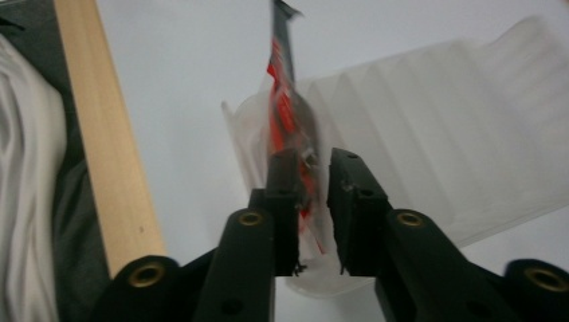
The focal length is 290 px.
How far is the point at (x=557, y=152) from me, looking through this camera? 0.208 m.
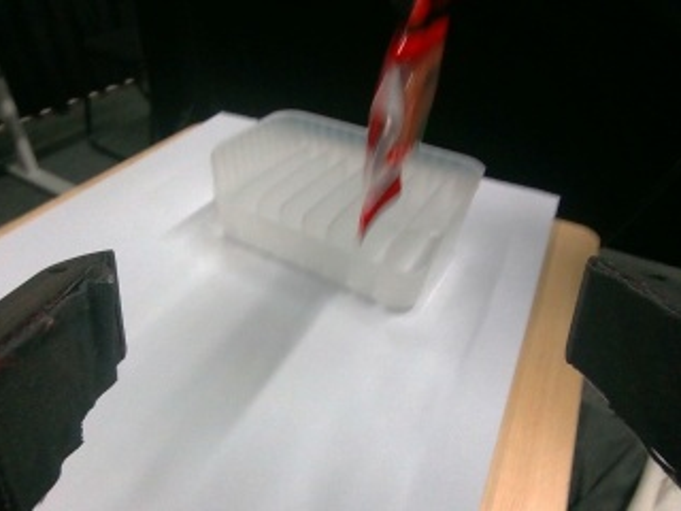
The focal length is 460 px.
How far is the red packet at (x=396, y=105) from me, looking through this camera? 0.230 m.
